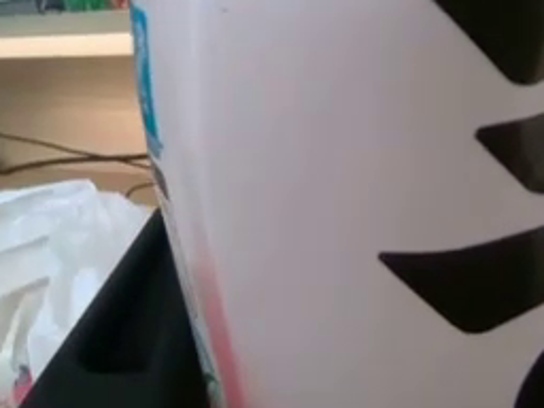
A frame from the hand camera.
The camera sees point (24, 264) at a depth of 530 millimeters.
In camera coordinates, point (160, 402) has a depth of 80 millimeters.
The nearer to the camera, of point (217, 258) and point (145, 358), is point (217, 258).
The camera's distance to point (128, 287) is greater than its distance to point (200, 311) by 22 millimeters.
Relative to the camera, point (260, 389) sits at a depth of 74 millimeters.
The distance separating point (160, 402) and point (24, 264) is roughly 478 millimeters.
